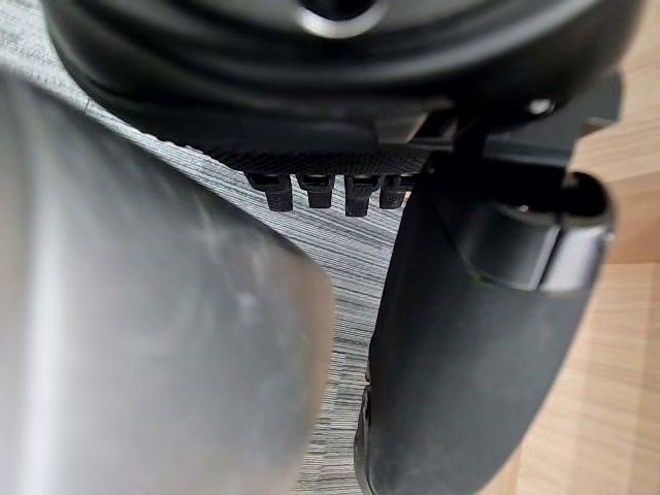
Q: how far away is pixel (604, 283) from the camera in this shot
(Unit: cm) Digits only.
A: 57.3
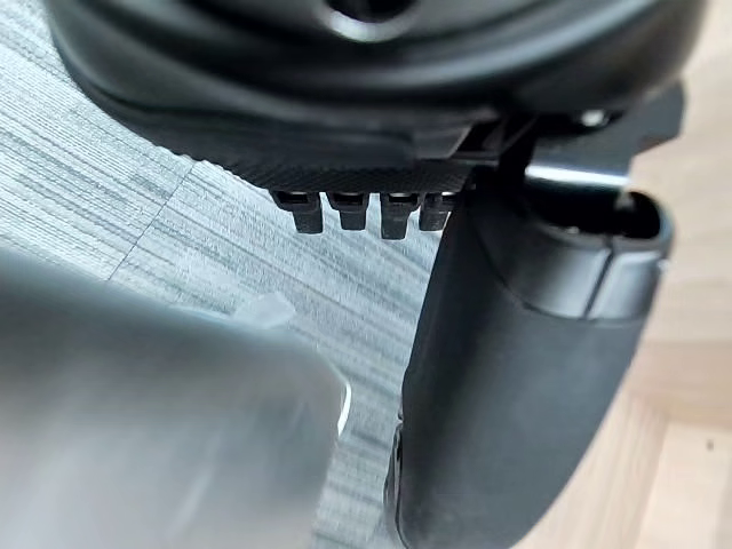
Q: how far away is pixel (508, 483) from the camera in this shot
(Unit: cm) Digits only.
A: 6.1
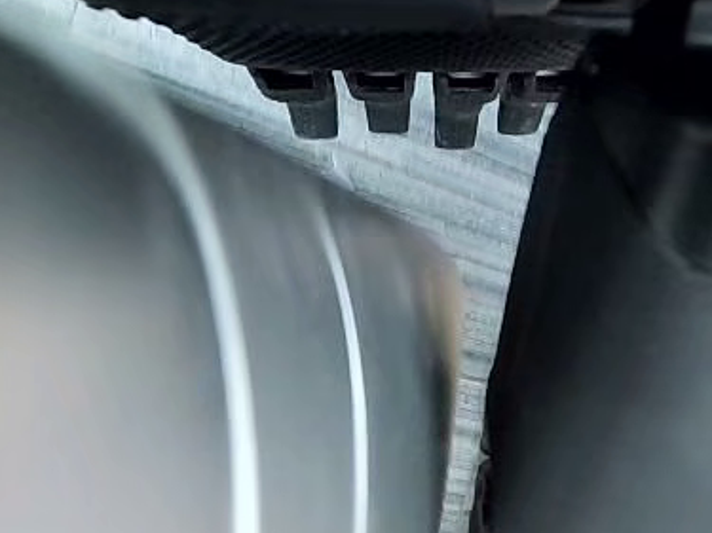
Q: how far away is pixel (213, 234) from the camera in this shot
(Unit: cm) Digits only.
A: 7.7
